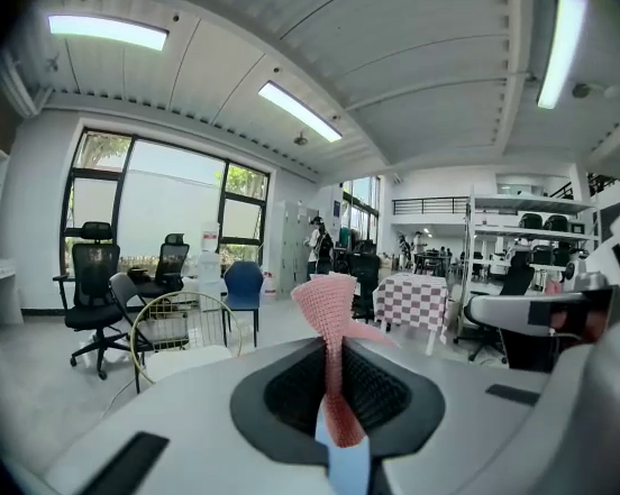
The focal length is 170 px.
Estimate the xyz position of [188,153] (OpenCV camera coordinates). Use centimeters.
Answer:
(-201.9, -154.0, 231.6)

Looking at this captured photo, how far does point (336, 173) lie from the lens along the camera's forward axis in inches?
138.37

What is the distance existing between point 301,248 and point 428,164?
2.66 meters

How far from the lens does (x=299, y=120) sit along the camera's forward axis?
7.042ft

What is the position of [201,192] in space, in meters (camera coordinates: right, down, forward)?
(-1.807, -0.913, 2.555)

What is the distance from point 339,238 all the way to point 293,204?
1966mm

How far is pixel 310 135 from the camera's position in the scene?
8.078 feet

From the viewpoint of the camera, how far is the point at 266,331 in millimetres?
1806

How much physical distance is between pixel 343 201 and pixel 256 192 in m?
2.45

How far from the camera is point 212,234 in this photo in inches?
90.68

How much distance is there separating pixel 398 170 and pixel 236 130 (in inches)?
111.15

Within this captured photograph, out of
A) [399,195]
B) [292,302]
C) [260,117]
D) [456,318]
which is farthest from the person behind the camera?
[399,195]

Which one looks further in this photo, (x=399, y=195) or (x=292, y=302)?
(x=399, y=195)

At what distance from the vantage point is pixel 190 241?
2479 mm

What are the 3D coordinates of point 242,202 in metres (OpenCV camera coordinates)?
(-1.285, -0.846, 3.088)

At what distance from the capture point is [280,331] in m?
1.84

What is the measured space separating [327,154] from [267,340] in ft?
10.35

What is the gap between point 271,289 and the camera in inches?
108.26

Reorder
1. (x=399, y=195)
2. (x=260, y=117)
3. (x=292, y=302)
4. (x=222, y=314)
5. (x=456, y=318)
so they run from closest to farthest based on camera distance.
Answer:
(x=222, y=314) → (x=456, y=318) → (x=260, y=117) → (x=292, y=302) → (x=399, y=195)

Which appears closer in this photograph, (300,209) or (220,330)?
(220,330)

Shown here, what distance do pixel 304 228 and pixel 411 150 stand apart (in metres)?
2.36

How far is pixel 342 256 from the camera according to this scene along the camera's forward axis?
4203 millimetres

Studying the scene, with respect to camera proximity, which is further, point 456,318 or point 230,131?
point 230,131
